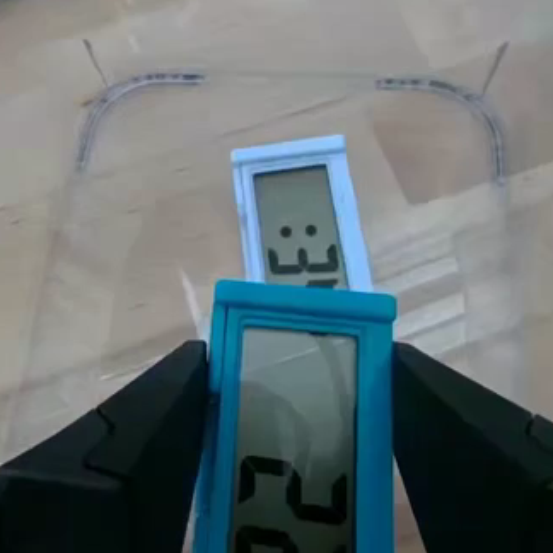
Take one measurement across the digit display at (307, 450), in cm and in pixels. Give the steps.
Physical size: about 1.9 cm
Edges: (236, 449), (354, 451)
Apparent size = sqrt((354 - 236)^2 + (451 - 449)^2) = 118 px
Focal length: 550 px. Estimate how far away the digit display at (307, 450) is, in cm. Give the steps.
Depth = focal length * physical size / apparent size = 550 * 1.9 / 118 = 8.9 cm
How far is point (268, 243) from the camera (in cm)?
15.8
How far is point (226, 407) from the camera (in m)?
0.093
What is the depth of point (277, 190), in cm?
16.4
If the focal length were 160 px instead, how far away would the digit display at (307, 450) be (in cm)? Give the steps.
Depth = focal length * physical size / apparent size = 160 * 1.9 / 118 = 2.6 cm
